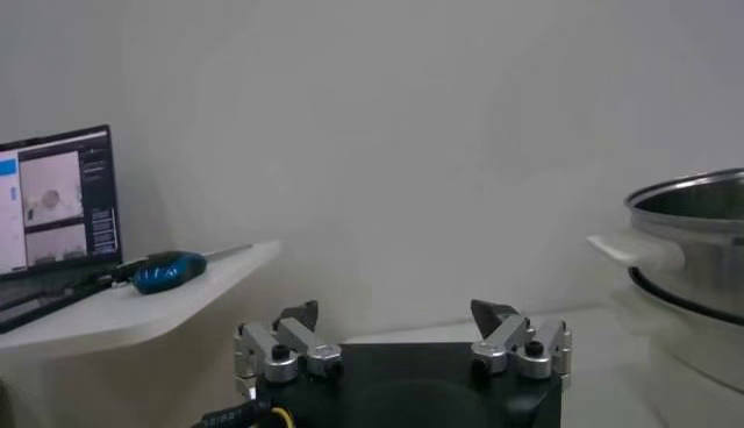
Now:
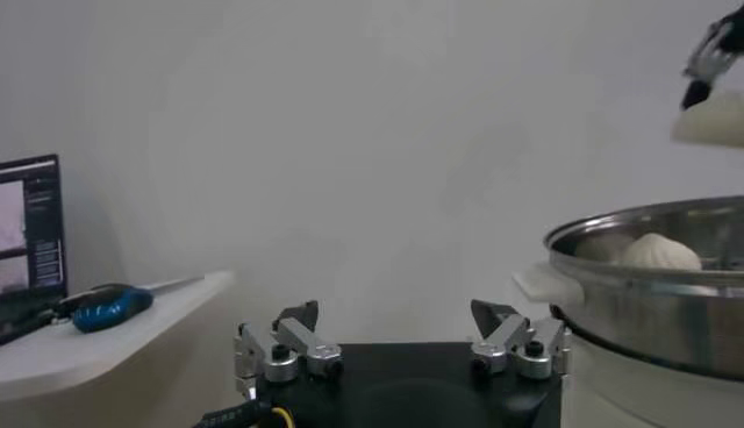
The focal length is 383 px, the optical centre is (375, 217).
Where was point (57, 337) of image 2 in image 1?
[118, 299]
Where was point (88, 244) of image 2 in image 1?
[139, 215]
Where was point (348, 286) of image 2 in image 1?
[394, 257]
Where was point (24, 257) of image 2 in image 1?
[82, 225]
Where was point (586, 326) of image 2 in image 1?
[680, 292]
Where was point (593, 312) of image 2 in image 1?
[693, 277]
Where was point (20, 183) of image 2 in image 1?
[75, 153]
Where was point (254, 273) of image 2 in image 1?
[299, 244]
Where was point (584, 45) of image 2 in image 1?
out of view
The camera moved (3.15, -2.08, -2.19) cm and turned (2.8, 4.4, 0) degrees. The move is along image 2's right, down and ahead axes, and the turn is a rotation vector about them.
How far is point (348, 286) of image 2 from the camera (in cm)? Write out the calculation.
Same point in image 1: (394, 257)
Lens distortion: small
Corrected for the turn = (394, 257) rotated by (-2.8, -4.4, 0) degrees = (365, 276)
Parallax in x = 365 - 348 = 17 px
Pixels from centre = 365 - 375 = -10 px
Depth = (focal length * move right - pixels from centre * move ahead) / parallax = (383 * 3.15 - (-10) * (-2.19)) / 17 = (1206.45 - 21.9) / 17 = 1184.55 / 17 = 69.7 cm
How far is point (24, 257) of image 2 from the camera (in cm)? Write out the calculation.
Same point in image 1: (82, 225)
Lens distortion: small
Corrected for the turn = (82, 225) rotated by (-2.8, -4.4, 0) degrees = (32, 245)
Parallax in y = 245 - 257 = -12 px
Pixels from centre = 245 - 217 = 28 px
Depth = (focal length * move down - pixels from centre * move ahead) / parallax = (383 * (-2.08) - 28 * (-2.19)) / (-12) = (-796.64 - (-61.32)) / (-12) = -735.32 / (-12) = 61.3 cm
